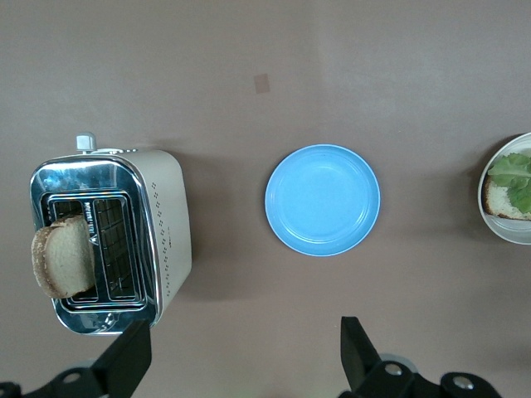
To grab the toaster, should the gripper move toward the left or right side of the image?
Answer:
left
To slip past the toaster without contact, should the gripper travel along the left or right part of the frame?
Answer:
right
